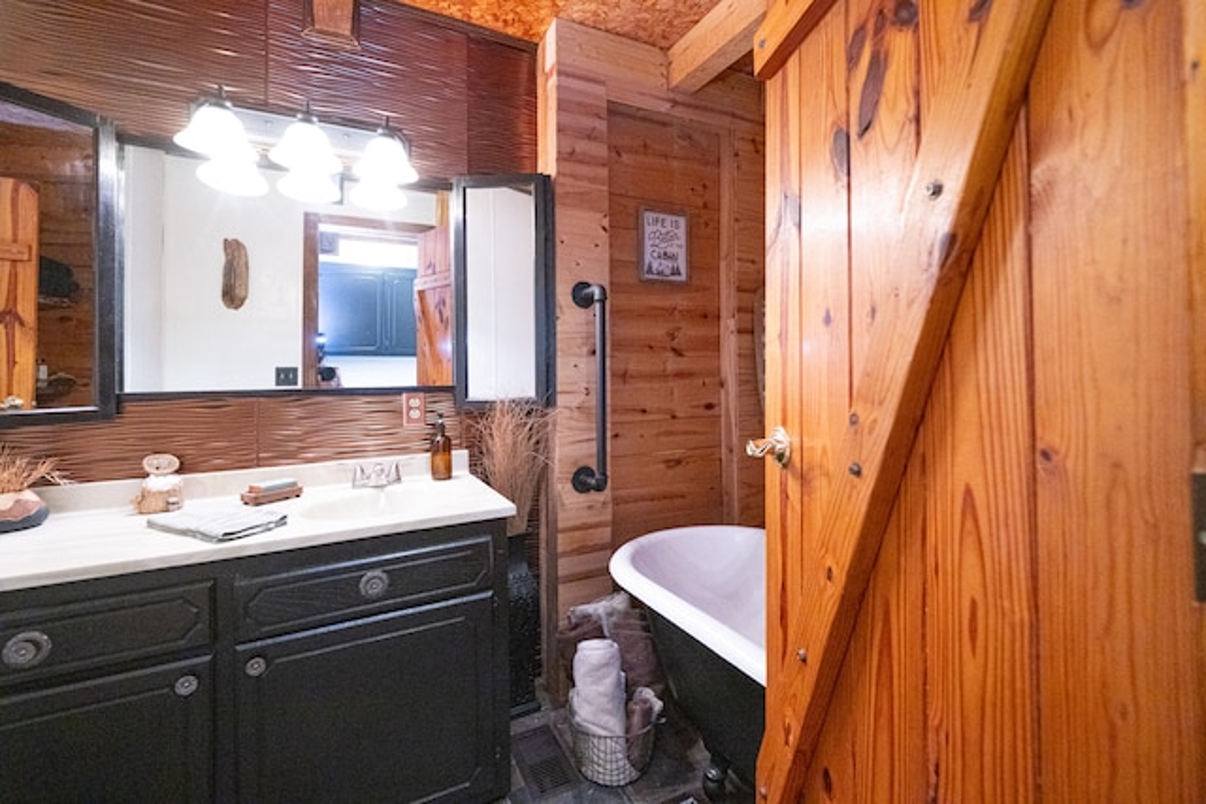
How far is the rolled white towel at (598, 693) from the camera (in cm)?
144.9
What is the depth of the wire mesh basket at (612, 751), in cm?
141.7
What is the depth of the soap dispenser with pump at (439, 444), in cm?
166.4
